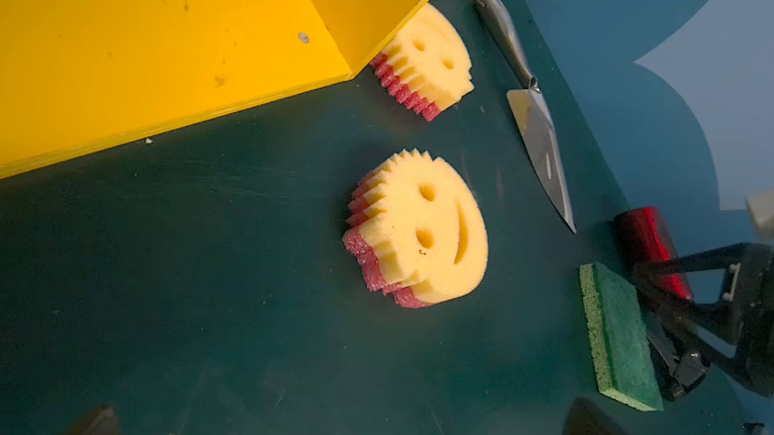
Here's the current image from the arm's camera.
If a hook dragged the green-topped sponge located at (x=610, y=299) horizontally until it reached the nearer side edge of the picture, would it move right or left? Right.
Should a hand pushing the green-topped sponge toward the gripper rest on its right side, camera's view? Yes.
